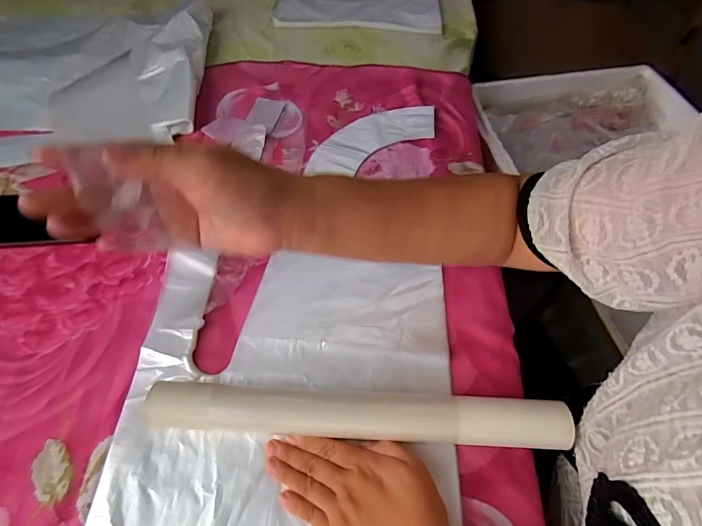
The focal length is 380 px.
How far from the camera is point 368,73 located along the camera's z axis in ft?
1.989

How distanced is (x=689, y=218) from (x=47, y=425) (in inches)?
20.21

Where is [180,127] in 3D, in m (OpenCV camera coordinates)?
(-0.240, -0.191, 0.538)

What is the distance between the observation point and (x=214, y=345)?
0.394 metres

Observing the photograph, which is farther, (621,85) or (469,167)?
(621,85)

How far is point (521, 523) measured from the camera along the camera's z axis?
313 mm

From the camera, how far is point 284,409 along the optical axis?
1.084 ft

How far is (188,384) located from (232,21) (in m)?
0.649

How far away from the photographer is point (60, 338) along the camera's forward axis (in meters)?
0.395

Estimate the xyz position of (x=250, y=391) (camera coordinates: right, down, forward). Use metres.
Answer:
(-0.089, 0.114, 0.338)

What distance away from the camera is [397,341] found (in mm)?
387

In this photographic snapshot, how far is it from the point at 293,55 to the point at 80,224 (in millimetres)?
521

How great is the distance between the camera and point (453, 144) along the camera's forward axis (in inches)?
20.84

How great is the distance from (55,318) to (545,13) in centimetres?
132.0

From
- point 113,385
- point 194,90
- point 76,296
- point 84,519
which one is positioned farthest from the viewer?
point 194,90

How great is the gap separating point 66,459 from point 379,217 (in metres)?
0.349

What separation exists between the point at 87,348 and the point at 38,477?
0.378ft

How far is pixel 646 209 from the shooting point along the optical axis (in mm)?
219

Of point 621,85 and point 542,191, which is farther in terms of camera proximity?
point 621,85

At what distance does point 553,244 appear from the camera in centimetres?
27.0

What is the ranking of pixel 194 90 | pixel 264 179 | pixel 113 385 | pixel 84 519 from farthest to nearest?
pixel 194 90 > pixel 113 385 > pixel 84 519 > pixel 264 179

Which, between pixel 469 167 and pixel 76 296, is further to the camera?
pixel 469 167

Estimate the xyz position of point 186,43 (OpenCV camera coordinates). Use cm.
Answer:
(-25.9, -34.6, 60.3)
